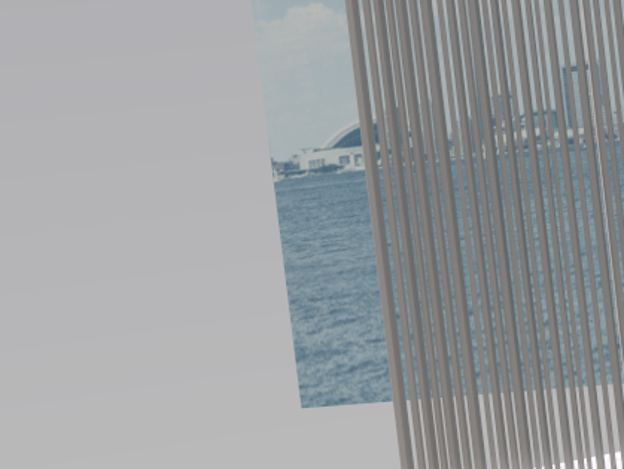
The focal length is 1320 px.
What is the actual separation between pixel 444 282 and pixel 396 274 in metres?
0.12

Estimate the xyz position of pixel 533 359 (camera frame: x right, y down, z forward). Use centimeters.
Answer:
(53, 30, 311)

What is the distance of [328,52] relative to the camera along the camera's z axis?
33.9m

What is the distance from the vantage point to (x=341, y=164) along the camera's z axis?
34005 mm

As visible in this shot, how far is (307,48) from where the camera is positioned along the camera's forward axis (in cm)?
3404

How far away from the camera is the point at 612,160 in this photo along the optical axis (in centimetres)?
315

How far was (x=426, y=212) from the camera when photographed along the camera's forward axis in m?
3.05

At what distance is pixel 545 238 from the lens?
3.13m

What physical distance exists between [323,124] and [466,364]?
31154 millimetres

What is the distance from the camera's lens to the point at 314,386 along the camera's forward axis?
114ft

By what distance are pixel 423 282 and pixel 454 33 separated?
58cm

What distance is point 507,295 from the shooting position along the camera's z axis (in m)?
3.09

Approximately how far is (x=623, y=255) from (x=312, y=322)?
31.5 meters

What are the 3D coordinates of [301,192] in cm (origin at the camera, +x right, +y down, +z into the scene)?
(-25, -109, 3439)

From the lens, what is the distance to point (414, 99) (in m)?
3.06

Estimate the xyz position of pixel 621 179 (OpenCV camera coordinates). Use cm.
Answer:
(759, -135, 3189)
